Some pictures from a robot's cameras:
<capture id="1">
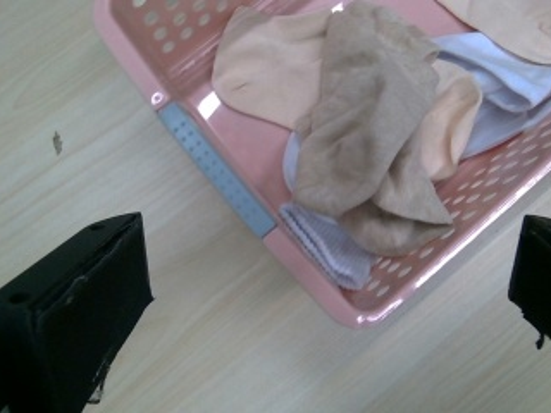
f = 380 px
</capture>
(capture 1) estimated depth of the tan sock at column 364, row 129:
21.0 cm
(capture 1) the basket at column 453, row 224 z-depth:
18.9 cm
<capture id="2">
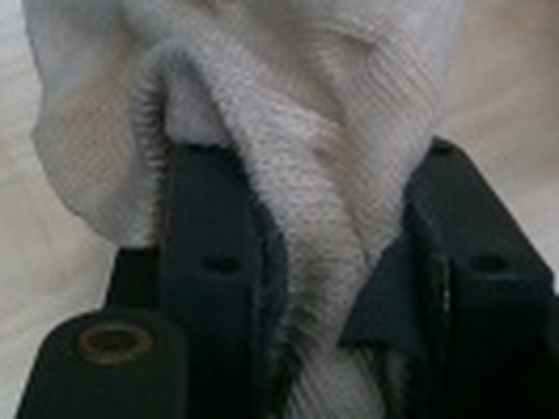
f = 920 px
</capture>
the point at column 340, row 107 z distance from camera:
9.0 cm
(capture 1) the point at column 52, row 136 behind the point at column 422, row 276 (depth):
9.4 cm
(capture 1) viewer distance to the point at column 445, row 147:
23.9 cm
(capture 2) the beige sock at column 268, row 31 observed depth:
9.4 cm
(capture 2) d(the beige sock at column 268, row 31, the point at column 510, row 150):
18.9 cm
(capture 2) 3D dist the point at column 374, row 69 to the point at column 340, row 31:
0.5 cm
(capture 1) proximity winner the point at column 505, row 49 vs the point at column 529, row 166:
The point at column 529, row 166
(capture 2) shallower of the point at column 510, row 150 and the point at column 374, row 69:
The point at column 374, row 69
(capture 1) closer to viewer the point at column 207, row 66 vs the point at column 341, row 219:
The point at column 341, row 219
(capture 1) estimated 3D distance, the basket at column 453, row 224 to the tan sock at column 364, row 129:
7.1 cm
